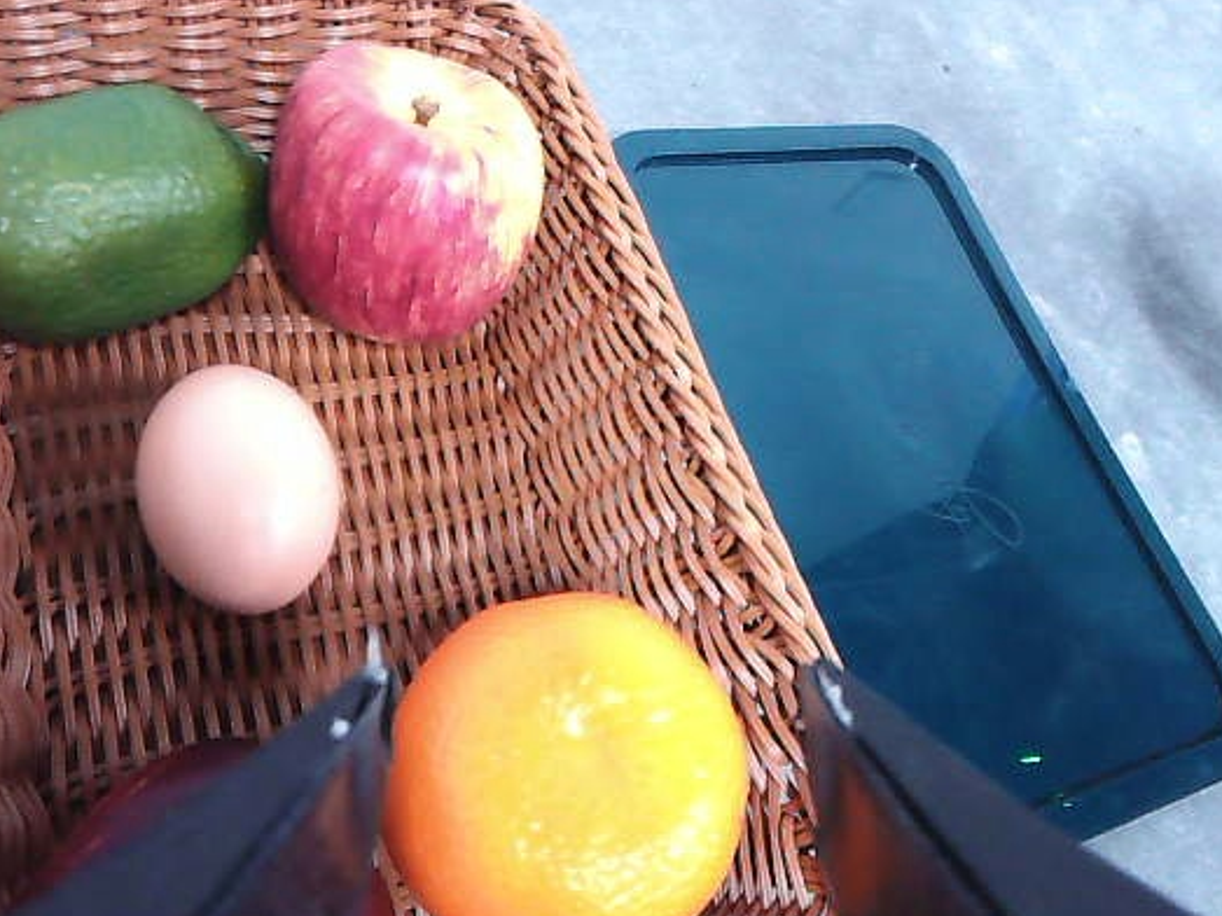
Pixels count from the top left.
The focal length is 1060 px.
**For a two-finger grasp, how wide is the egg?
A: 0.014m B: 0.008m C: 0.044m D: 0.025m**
C

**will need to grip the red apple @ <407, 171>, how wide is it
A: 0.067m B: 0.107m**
A

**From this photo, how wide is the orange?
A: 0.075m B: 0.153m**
A

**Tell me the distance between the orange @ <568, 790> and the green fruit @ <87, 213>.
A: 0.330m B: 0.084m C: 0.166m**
C

